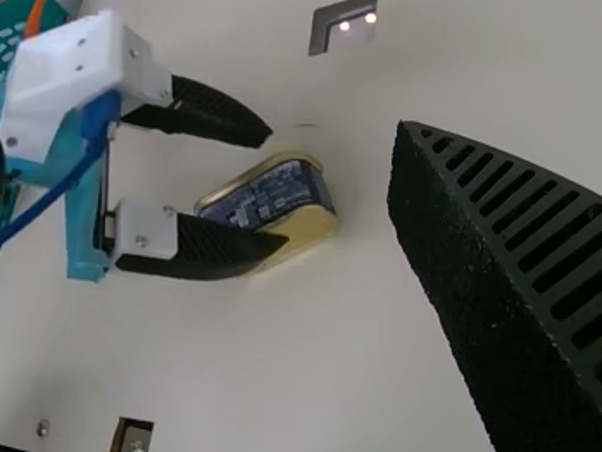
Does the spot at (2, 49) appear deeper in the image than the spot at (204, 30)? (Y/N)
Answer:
Y
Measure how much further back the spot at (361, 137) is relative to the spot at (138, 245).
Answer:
approx. 6.1 inches
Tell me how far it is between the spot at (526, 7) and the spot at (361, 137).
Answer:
approx. 5.8 inches
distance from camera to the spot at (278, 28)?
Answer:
approx. 24.1 inches
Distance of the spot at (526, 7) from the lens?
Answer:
approx. 19.3 inches
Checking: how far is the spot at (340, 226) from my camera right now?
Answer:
approx. 19.8 inches
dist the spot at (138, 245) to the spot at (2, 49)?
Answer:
approx. 28.5 inches
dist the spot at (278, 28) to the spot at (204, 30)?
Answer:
approx. 3.8 inches
